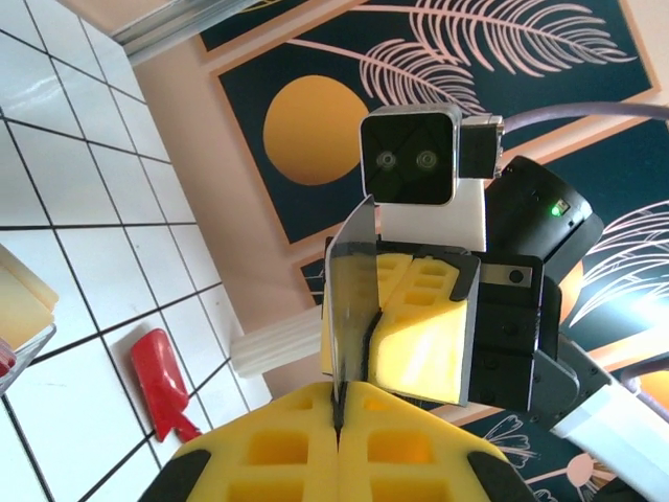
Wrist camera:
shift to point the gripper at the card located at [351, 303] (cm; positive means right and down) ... [0.3, -1.8]
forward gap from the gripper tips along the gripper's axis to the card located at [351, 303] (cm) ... 1.4
